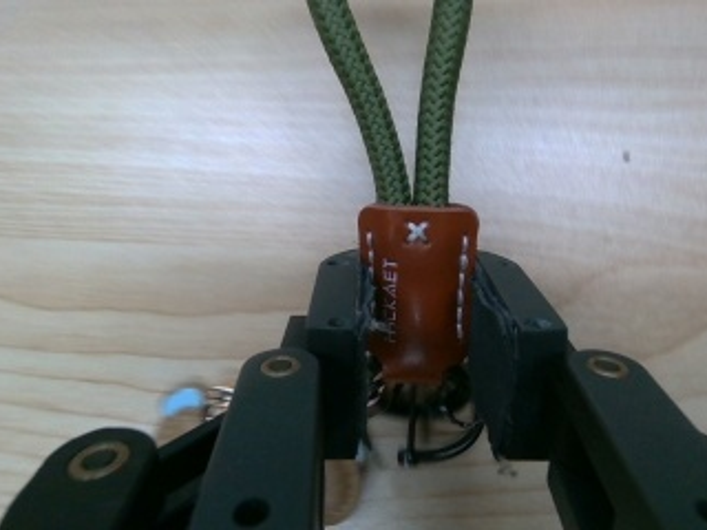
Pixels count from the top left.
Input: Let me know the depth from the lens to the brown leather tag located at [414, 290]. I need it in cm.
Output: 9 cm
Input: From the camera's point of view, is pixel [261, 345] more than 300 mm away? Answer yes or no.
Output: no
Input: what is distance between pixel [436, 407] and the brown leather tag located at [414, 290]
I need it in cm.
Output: 4 cm
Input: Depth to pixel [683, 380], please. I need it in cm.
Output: 11 cm
